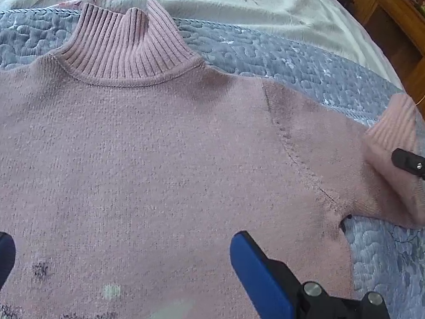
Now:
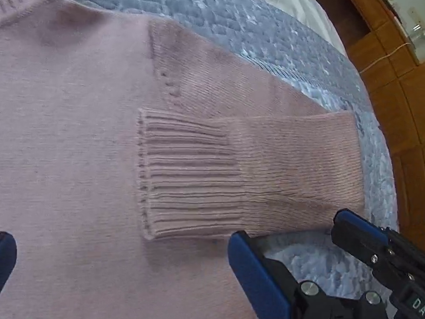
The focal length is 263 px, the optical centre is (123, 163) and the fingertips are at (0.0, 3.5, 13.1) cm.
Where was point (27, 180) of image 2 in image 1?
[199, 195]
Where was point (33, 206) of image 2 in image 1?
[205, 213]
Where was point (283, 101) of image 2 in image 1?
[357, 137]
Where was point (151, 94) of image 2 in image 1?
[271, 136]
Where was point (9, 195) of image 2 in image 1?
[188, 205]
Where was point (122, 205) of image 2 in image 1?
[263, 213]
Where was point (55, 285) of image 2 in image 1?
[222, 269]
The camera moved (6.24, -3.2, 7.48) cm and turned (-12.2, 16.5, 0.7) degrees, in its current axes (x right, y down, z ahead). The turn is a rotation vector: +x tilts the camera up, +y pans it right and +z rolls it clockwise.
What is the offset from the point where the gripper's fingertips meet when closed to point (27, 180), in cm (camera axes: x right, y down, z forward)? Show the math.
Same point in image 1: (199, 195)
Lens distortion: too large to triangulate
Estimated depth ≈ 15.7 cm
Right of the camera ≈ -6.0 cm
Down from the camera ≈ 1.1 cm
Offset = (right, down, depth) - fingertips = (-6.0, 1.1, 15.7) - (0.0, 3.5, 13.1) = (-6.0, -2.4, 2.6) cm
Is that point where the fingertips would close? no
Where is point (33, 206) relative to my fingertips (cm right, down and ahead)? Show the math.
Same point in image 1: (205, 213)
Lens distortion: too large to triangulate
Estimated depth ≈ 15.3 cm
Right of the camera ≈ -5.5 cm
Down from the camera ≈ 2.7 cm
Offset = (right, down, depth) - fingertips = (-5.5, 2.7, 15.3) - (0.0, 3.5, 13.1) = (-5.5, -0.8, 2.2) cm
Is that point where the fingertips would close? no
